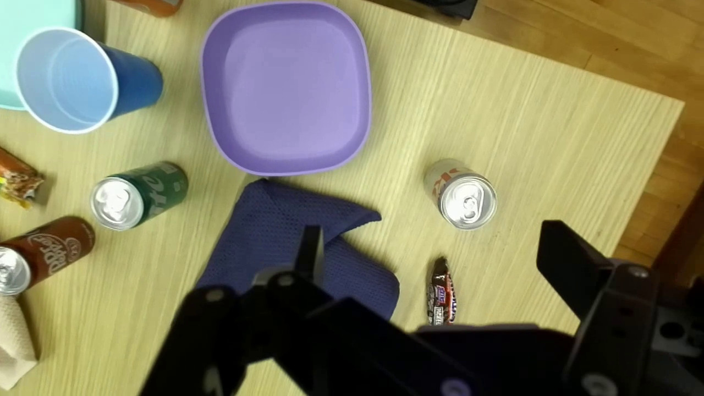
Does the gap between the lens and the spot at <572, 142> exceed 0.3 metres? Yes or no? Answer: Yes
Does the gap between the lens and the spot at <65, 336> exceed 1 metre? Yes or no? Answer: No
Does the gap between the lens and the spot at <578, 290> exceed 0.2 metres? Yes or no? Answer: No
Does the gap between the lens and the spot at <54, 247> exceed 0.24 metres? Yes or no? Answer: Yes
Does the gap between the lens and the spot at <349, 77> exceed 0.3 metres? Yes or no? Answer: Yes
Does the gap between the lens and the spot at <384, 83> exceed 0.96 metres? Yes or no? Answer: No
